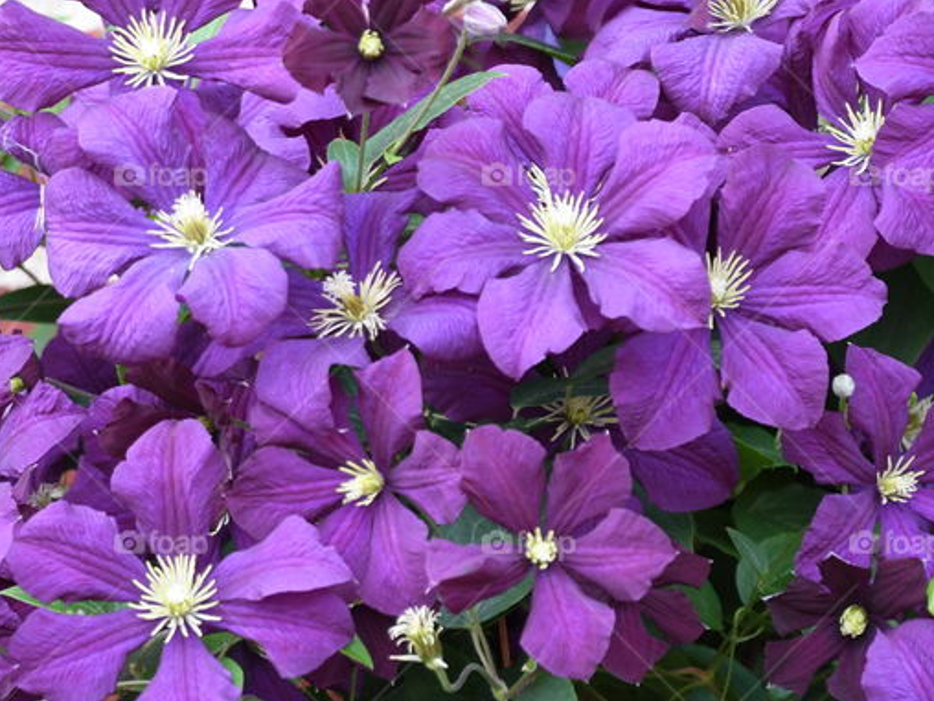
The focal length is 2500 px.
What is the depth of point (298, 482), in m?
0.587
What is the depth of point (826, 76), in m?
0.645
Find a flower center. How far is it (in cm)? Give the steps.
Position in the image: (559, 225)
Edge pixels: (530, 168), (587, 258)
Apparent span = sqrt((587 - 530)**2 + (258 - 168)**2) = 107 px
Actual span ~ 2.5 cm
Depth = focal length * actual span / apparent span = 2500 * 2.5 / 107 = 58.4 cm
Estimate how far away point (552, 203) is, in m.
0.599
